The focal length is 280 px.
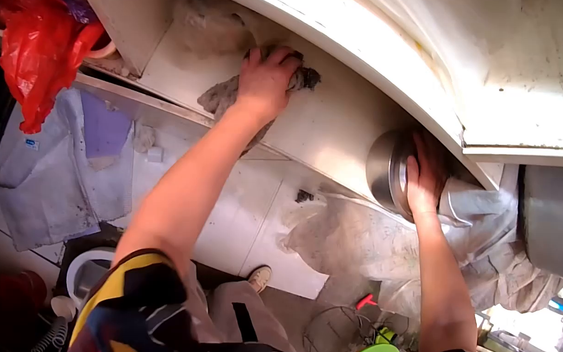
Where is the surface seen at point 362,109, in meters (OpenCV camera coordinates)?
(0.172, -0.139, 0.571)

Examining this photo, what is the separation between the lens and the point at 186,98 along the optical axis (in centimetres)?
46.7

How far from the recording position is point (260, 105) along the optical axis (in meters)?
0.38

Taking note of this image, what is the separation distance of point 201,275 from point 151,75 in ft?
3.25

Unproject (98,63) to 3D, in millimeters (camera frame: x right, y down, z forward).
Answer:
(-323, -210, 405)

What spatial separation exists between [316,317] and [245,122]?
128.4 centimetres

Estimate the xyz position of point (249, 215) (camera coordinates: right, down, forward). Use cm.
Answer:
(-14.1, 17.5, 124.3)

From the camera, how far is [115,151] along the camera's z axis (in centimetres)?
101.0

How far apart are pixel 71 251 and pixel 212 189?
1.09m

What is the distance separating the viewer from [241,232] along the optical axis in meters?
1.23

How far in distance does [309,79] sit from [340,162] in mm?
195

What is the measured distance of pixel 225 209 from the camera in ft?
4.00

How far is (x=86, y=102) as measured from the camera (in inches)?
36.63

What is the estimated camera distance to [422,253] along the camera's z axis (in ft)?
1.40

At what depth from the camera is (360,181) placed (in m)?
0.59

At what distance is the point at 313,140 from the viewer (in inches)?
21.70

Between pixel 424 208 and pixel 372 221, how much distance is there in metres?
0.20
